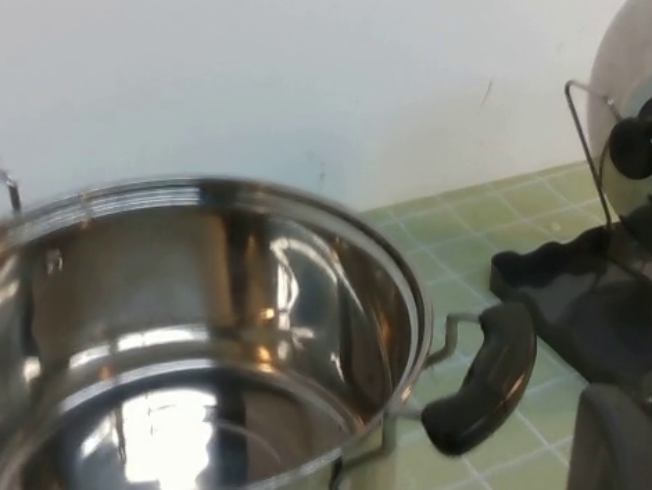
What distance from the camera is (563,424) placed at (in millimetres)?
511

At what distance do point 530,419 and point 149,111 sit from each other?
326mm

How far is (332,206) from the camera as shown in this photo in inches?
17.99

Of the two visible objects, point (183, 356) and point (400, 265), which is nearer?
point (400, 265)

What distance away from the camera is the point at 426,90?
0.676m

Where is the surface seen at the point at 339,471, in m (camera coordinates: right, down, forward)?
(0.005, 0.086, 0.319)

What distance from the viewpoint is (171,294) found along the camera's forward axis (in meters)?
0.499

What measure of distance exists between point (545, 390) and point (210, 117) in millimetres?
298

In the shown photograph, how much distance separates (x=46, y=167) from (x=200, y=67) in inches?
4.98

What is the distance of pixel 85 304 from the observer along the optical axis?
0.485 meters

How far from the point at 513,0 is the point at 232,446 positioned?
1.361 feet

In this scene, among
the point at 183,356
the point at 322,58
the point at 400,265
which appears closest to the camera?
the point at 400,265

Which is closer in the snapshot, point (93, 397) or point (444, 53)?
point (93, 397)

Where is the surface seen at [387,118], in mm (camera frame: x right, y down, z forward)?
(50, -102, 673)

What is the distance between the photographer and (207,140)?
614 millimetres

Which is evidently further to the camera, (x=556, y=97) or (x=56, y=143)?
(x=556, y=97)

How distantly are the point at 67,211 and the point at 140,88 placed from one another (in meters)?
0.146

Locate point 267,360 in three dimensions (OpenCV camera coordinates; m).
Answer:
(-0.035, 0.069, 0.502)

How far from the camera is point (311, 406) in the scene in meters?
0.485

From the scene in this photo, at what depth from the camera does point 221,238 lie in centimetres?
48.5

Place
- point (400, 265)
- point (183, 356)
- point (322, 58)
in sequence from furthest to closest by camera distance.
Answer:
point (322, 58), point (183, 356), point (400, 265)

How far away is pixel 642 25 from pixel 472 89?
0.174 meters

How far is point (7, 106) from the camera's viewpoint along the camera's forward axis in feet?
1.785
